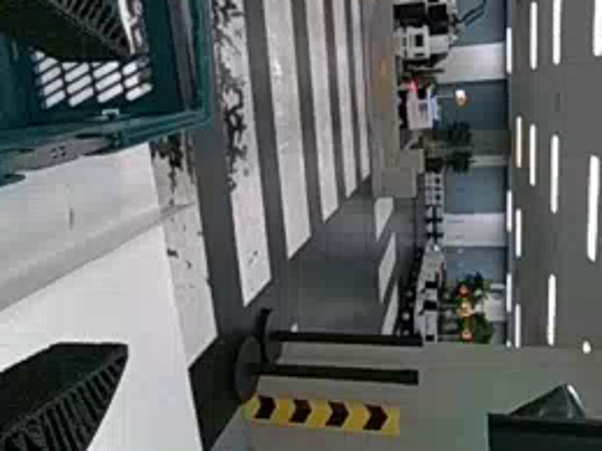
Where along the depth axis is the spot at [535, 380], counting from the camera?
Depth: 2625mm.
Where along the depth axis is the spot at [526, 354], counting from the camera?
Depth: 2883mm.
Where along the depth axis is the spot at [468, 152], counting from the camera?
Depth: 13021mm.
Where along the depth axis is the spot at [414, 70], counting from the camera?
Depth: 9558mm.
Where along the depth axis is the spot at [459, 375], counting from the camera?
Depth: 2743mm.
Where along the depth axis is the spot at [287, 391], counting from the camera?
Depth: 2715mm.
